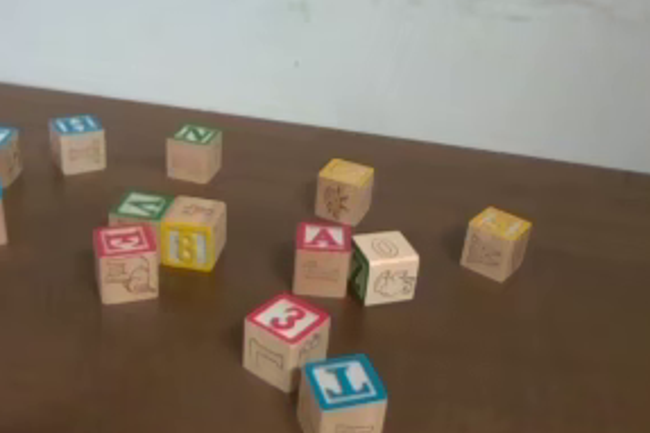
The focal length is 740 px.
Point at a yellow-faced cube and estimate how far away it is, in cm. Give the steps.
Location: (499, 234)
Edge pixels: (484, 273), (506, 214)
Size in the image = √((506 - 484)² + (273 - 214)²) = 63 px
Real size ≈ 3.9 cm
Depth = focal length × real size / size in the image = 740 × 3.9 / 63 = 45.8 cm
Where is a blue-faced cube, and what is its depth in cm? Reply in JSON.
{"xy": [343, 393], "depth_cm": 31.1}
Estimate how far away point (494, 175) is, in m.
0.585
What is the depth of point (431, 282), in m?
0.446
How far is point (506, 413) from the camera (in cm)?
35.5
